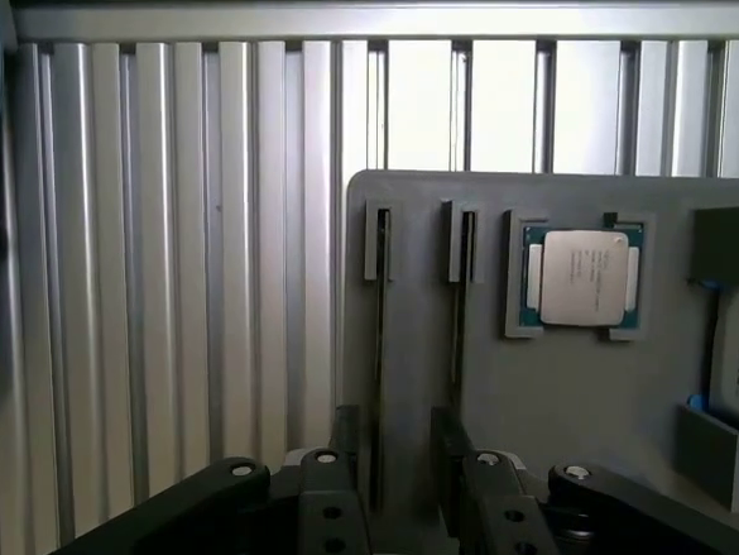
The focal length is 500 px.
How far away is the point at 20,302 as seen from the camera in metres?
0.245

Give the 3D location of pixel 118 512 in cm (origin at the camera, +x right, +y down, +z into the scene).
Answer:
(-13.0, 12.1, 25.0)

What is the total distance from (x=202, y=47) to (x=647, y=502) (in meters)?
0.251

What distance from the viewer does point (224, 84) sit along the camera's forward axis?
0.239 metres

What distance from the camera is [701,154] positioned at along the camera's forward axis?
0.242m

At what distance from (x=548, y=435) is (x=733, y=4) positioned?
222 millimetres

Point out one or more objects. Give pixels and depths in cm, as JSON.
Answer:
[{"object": "grey slotted holder", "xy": [558, 398], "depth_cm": 23.9}, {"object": "processor", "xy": [581, 276], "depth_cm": 22.2}]

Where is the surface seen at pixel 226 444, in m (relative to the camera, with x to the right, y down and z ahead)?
(-0.073, 0.085, 0.249)

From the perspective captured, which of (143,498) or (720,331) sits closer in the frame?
(720,331)

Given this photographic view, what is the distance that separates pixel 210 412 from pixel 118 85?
6.64 inches

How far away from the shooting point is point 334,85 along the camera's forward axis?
0.240 metres

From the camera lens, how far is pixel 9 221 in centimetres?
24.2

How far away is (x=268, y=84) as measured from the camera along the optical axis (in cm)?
24.0

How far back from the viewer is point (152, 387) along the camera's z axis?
247 mm

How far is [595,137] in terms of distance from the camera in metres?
0.240

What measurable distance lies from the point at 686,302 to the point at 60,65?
12.74 inches
